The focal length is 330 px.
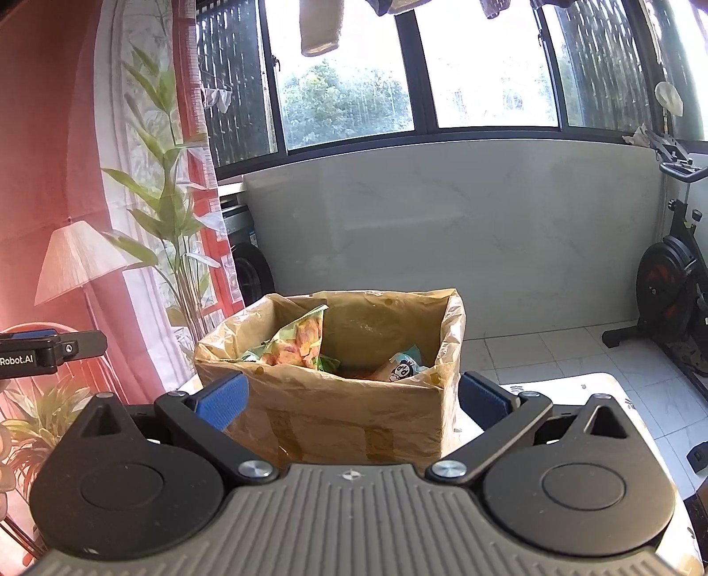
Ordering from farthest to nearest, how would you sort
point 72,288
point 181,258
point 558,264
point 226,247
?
point 558,264 → point 226,247 → point 181,258 → point 72,288

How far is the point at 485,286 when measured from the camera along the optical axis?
1519 millimetres

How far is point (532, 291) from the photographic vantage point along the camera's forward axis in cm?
148.1

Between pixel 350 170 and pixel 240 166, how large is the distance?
0.61 metres

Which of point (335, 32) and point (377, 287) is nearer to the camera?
point (335, 32)

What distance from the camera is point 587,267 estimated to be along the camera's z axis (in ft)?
4.48

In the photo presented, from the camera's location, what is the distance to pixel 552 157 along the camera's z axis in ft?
4.01

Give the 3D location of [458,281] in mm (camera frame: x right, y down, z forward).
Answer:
(510, -61, 1533)

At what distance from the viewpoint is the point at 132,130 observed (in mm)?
559

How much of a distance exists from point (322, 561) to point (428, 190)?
1.49 m

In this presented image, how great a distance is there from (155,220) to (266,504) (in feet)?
2.58

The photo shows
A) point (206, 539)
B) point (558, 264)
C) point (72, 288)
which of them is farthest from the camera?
point (558, 264)

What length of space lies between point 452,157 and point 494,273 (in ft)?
1.90

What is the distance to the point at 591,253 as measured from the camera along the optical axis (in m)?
1.34

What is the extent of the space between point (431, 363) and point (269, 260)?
1337 millimetres

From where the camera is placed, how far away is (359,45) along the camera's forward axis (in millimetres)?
1313

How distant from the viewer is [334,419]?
29.7 cm

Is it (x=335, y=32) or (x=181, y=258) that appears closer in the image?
(x=181, y=258)

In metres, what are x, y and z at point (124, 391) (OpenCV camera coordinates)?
(-0.485, 0.208, 0.558)

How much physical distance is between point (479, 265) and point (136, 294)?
1.39 m

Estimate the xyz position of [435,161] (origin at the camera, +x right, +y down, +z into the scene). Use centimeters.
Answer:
(36.8, -58.5, 134.3)

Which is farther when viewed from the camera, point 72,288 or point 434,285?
point 434,285

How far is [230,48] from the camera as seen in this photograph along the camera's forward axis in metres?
1.42
